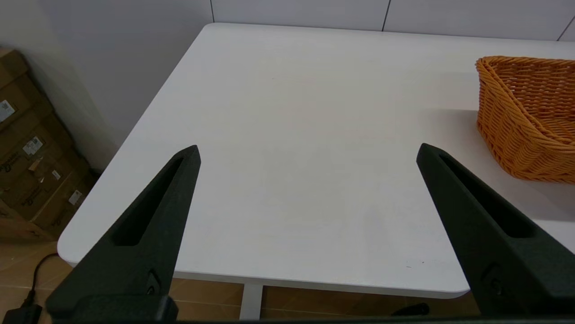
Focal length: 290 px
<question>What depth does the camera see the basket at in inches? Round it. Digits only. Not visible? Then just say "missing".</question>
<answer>12</answer>
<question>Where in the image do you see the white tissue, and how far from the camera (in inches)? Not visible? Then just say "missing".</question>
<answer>missing</answer>
